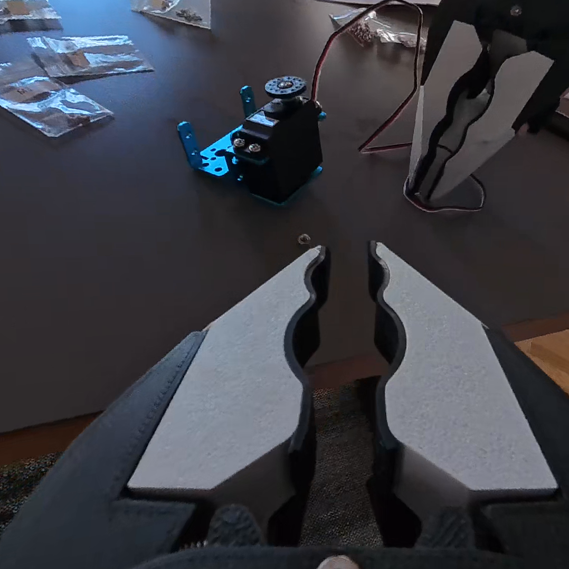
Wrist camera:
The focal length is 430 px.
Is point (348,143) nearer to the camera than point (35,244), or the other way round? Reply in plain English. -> Of point (35,244) and point (348,143), the camera is closer to point (35,244).
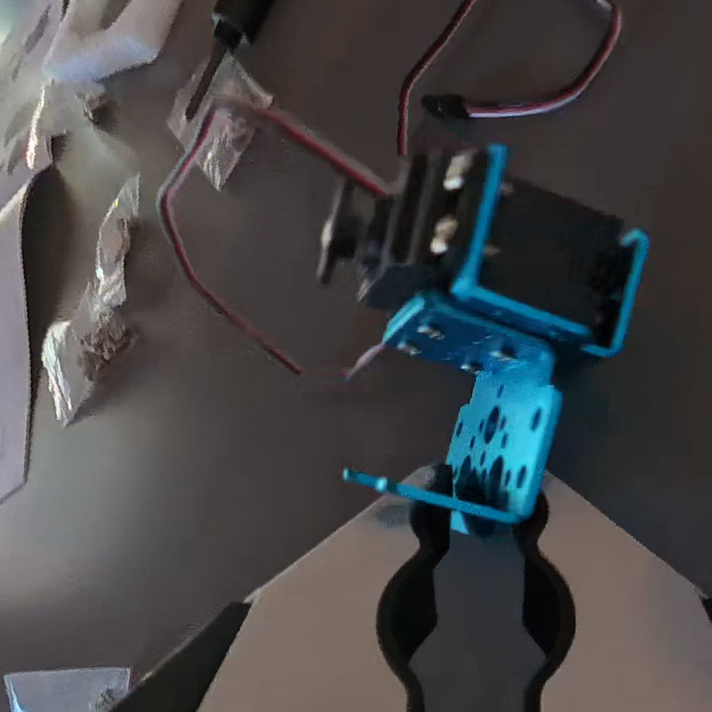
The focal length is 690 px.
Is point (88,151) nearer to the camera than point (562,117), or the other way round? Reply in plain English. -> Of point (562,117) and point (88,151), the camera is closer to point (562,117).
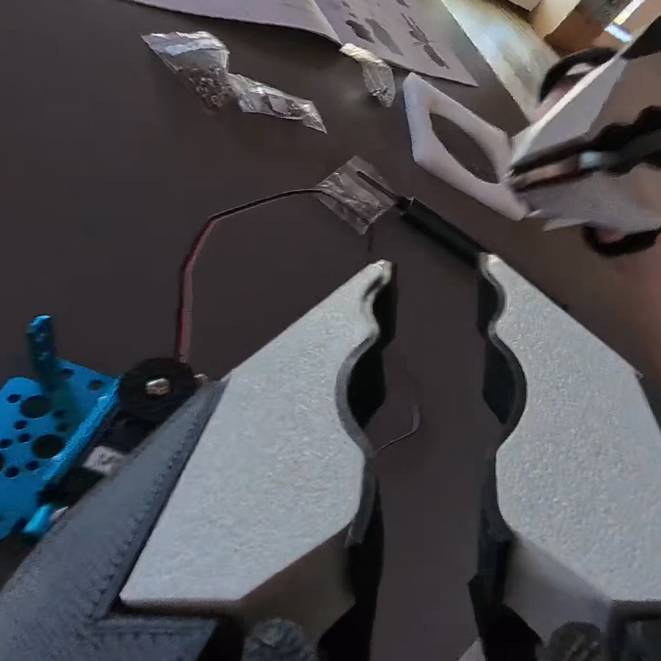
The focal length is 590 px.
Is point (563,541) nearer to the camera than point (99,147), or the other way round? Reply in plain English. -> Of point (99,147) and point (563,541), the camera is closer to point (563,541).
